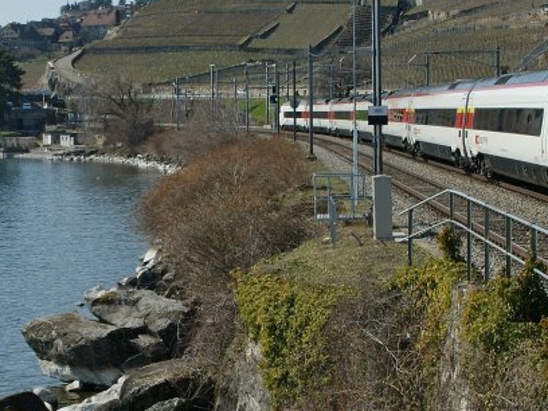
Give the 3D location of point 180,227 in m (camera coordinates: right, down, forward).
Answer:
(-2.24, 0.53, 30.23)

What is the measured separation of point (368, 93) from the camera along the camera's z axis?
6488 cm

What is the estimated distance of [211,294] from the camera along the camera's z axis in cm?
2599

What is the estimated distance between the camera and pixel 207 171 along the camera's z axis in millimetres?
40267

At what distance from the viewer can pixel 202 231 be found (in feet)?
91.5

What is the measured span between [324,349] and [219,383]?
5.62 m

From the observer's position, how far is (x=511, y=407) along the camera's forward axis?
39.9 feet

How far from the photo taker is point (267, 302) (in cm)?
1927

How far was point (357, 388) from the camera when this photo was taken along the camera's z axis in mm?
16304

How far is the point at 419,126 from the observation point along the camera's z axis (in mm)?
44065

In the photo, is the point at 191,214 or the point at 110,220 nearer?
the point at 191,214

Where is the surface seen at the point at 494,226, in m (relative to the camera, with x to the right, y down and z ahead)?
(4.02, 0.38, 23.62)

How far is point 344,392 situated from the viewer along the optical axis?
16.5 meters

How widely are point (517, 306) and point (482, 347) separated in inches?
26.5

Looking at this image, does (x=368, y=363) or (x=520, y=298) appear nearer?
(x=520, y=298)

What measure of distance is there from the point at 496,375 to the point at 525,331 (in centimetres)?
57

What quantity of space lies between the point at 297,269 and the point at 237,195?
34.4 ft

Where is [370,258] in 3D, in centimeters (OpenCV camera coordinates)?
(148, 82, 1991)

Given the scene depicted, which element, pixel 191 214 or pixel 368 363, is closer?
pixel 368 363

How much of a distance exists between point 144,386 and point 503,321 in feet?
39.7

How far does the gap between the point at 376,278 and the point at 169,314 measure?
11934 millimetres

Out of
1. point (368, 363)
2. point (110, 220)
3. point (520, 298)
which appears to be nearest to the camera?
point (520, 298)

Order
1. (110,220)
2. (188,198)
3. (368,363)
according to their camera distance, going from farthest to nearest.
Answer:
(110,220) > (188,198) > (368,363)
